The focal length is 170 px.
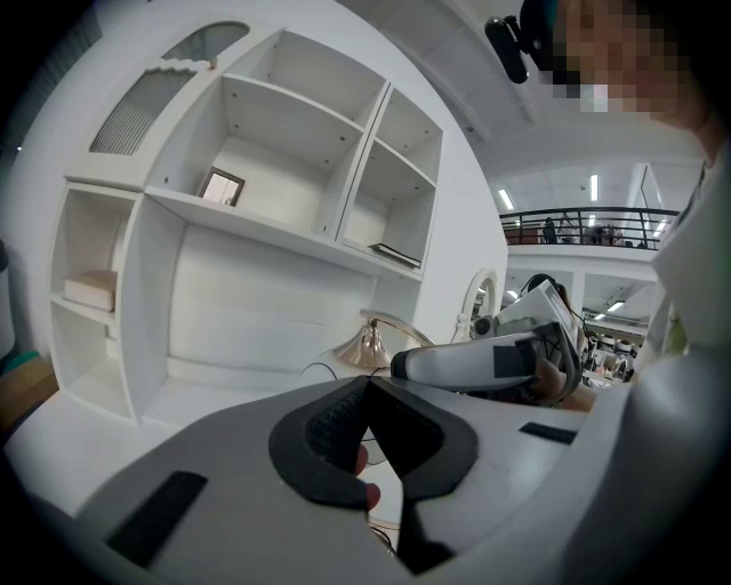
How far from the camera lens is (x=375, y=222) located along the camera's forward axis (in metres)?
0.680

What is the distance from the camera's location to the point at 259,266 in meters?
0.482

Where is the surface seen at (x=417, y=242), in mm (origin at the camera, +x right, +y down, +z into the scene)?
(164, -158, 535)

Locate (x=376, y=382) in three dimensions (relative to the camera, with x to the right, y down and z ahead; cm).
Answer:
(0.6, 5.5, 9.8)

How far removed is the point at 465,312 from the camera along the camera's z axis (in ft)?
3.681

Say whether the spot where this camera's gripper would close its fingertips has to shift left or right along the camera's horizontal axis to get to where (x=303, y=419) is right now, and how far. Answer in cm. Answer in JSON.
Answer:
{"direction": "left", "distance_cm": 3.3}

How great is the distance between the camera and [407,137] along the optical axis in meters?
0.598

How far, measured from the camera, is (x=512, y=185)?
11.120 feet

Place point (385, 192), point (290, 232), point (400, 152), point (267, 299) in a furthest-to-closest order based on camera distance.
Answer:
point (400, 152), point (385, 192), point (267, 299), point (290, 232)

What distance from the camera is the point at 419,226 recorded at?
1.773 feet

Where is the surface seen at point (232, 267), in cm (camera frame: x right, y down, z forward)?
(-40.4, -7.1, 44.1)

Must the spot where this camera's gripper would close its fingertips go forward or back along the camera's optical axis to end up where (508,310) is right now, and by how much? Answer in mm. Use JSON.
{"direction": "forward", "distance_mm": 38}

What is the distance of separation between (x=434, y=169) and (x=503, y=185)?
5.225 m

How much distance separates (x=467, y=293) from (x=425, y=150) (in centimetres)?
96.5

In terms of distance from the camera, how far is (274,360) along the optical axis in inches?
20.76

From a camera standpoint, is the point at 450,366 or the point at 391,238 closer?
the point at 450,366

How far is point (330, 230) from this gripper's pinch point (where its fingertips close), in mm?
321

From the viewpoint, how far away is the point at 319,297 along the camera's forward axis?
59.2cm

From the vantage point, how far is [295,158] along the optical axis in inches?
19.03

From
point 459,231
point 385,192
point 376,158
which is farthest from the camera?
point 459,231

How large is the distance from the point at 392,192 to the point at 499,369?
26.56 inches

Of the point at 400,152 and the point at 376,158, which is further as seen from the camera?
the point at 400,152

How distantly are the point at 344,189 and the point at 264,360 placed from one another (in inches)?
22.48

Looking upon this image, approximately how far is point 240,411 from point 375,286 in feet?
2.167

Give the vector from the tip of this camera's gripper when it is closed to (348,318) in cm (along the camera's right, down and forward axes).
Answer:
(-7.7, 5.1, 55.1)

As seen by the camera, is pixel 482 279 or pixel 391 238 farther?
pixel 482 279

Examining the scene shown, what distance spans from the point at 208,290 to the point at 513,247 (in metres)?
4.806
